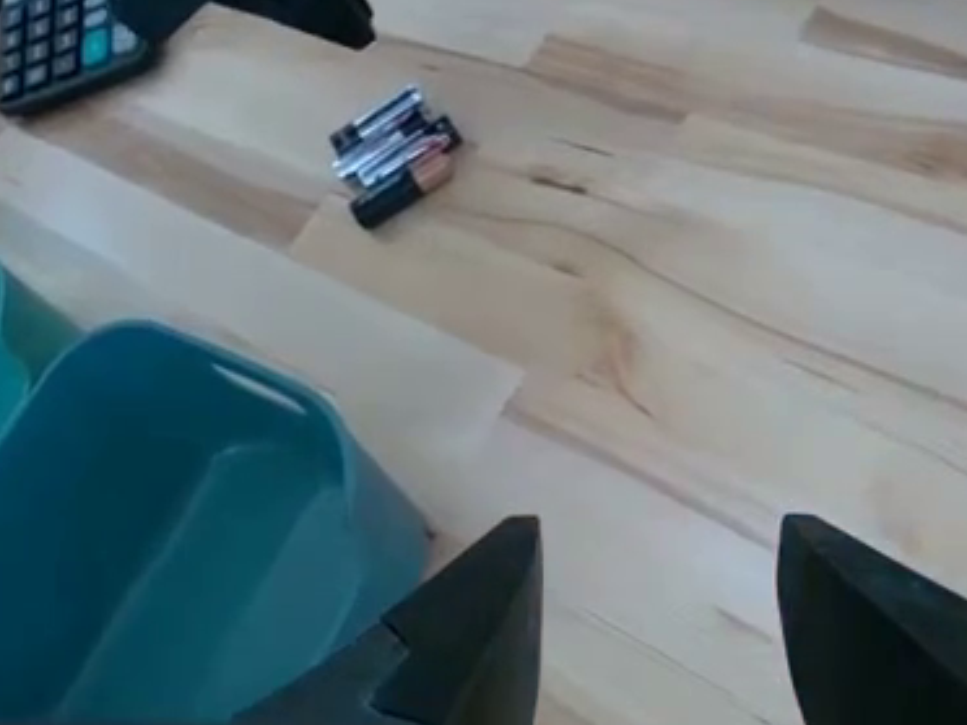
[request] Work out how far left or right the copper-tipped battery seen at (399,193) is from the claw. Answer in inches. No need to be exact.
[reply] Roughly 4 in to the left for the copper-tipped battery seen at (399,193).
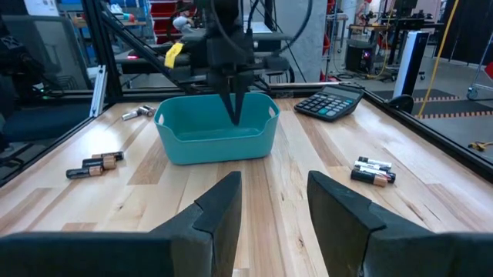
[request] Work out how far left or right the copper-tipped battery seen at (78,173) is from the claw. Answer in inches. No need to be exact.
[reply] Roughly 11 in to the left for the copper-tipped battery seen at (78,173).
